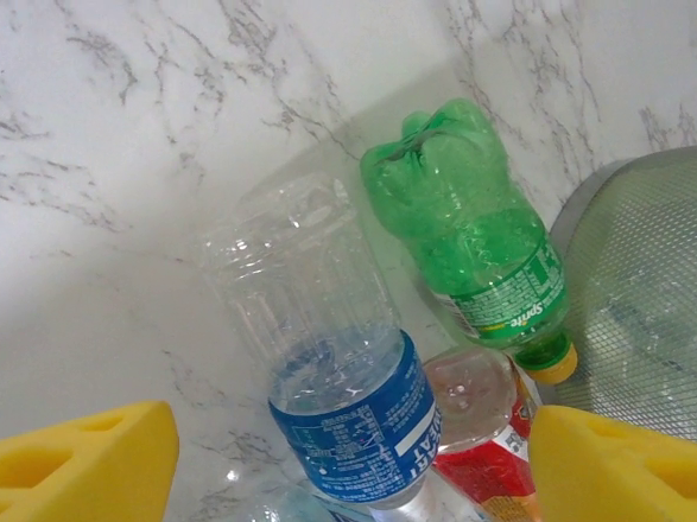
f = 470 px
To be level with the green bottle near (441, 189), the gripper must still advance 11 centimetres.
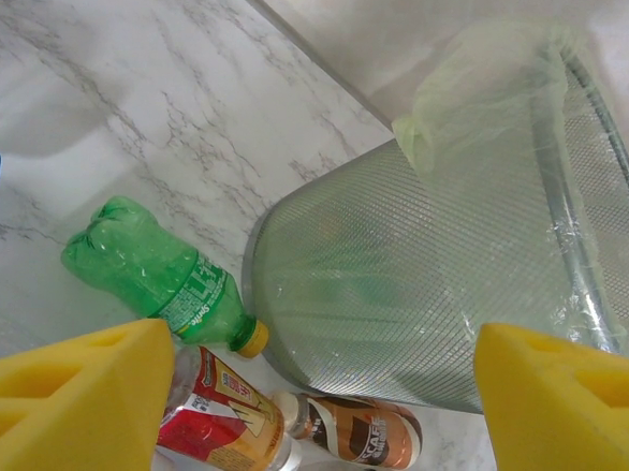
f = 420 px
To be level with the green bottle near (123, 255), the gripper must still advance 15 centimetres.
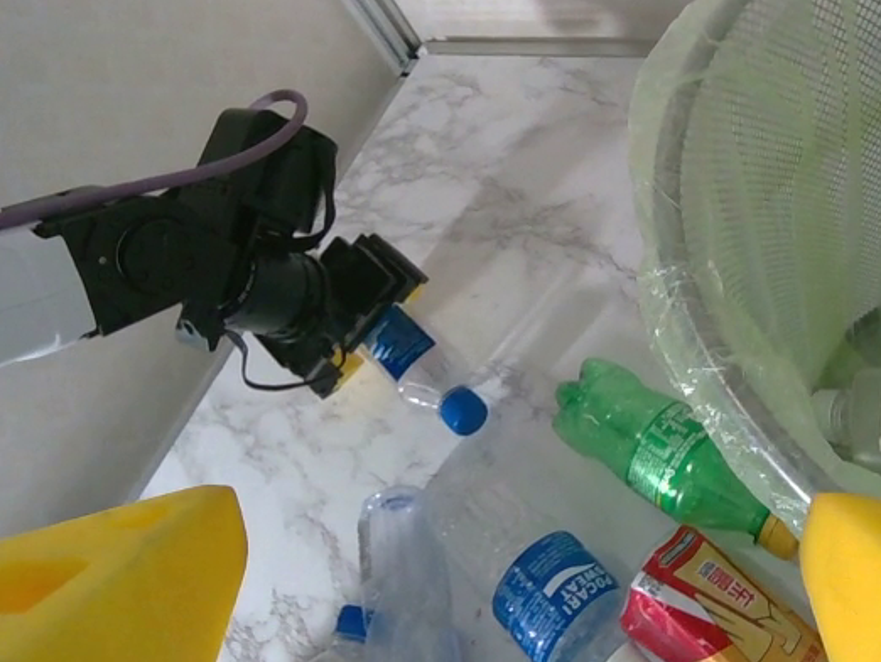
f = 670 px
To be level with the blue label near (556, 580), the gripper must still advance 19 centimetres.
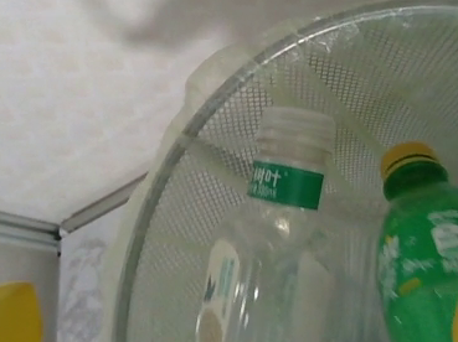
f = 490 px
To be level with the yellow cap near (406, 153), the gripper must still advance 15 centimetres.
